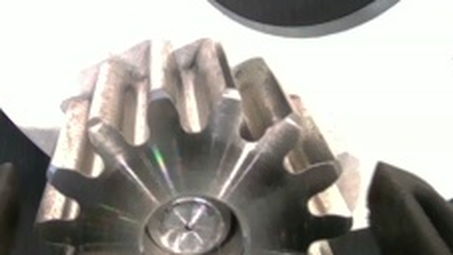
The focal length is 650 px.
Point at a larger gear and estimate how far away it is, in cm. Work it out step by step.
Location: (193, 201)
Edge pixels: (53, 165), (330, 237)
Size in pixels = √((330 − 53)² + (237 − 165)²) = 286 px
True size ≈ 4.6 cm
Distance from the camera = focal length × true size ÷ size in pixels = 650 × 4.6 ÷ 286 = 10.5 cm
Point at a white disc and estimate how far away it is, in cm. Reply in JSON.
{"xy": [441, 89], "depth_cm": 12.4}
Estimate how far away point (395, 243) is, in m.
0.113
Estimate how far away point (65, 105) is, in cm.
12.5
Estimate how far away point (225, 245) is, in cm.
11.1
